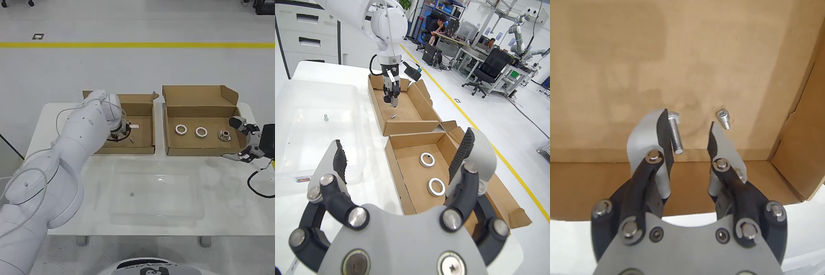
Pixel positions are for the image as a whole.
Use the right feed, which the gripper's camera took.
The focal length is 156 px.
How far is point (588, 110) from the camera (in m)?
0.143
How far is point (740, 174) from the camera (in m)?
0.090
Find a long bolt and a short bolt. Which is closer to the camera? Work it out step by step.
Long bolt: at (675, 134), depth ≈ 12.7 cm
Short bolt: at (723, 119), depth ≈ 16.0 cm
Compare the depths: 12.7 < 16.0
Closer: long bolt
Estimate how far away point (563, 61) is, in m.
0.121
